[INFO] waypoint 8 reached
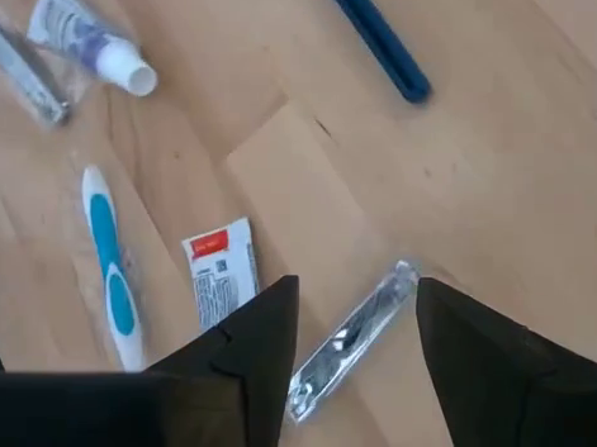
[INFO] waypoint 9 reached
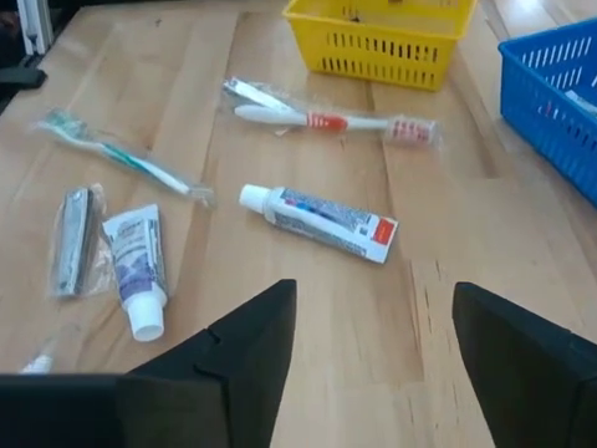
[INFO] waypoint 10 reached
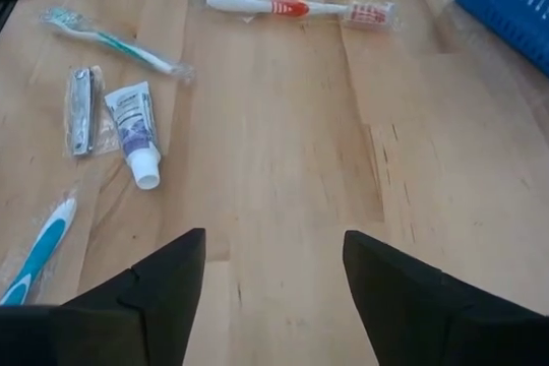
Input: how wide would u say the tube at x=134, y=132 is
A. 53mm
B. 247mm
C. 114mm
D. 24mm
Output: D
